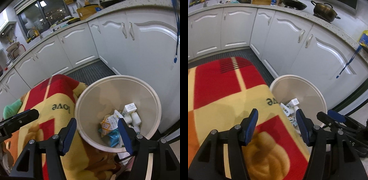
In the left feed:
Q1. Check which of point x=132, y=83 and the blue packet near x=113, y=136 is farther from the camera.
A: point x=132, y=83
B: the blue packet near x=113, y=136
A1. B

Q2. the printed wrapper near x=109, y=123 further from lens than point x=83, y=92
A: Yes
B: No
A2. A

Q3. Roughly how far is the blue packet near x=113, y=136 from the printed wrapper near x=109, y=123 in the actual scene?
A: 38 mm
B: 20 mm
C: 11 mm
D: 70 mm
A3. D

